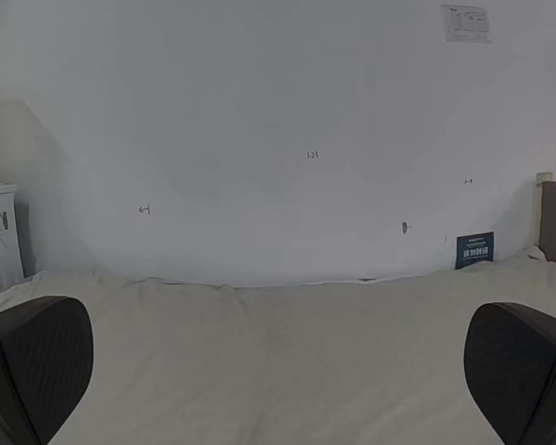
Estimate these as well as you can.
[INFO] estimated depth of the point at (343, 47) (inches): 40
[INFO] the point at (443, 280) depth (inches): 41
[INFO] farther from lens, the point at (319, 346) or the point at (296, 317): point at (296, 317)
